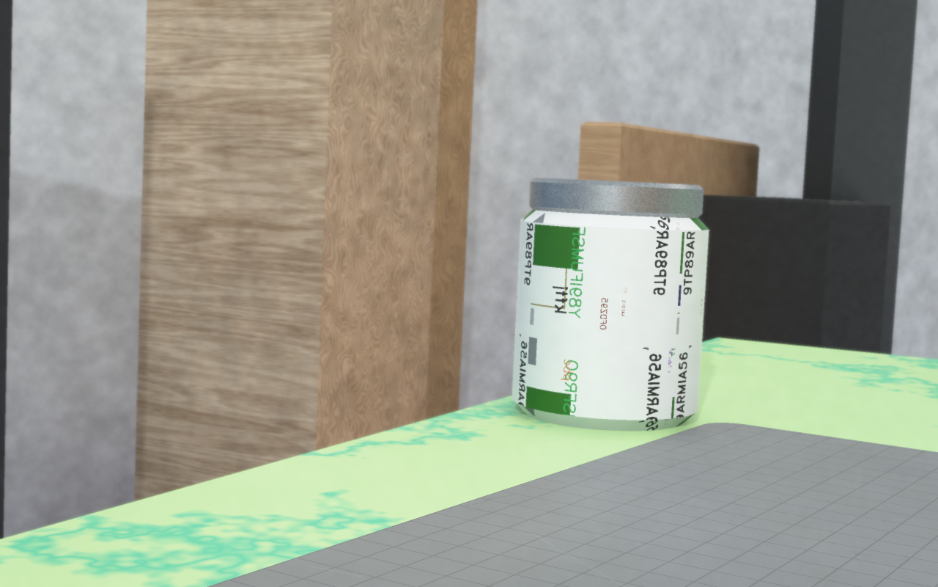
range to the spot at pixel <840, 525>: 44 centimeters
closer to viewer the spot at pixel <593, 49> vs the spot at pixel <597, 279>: The spot at pixel <597, 279>
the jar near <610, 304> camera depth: 58 centimeters
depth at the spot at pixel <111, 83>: 270 centimeters
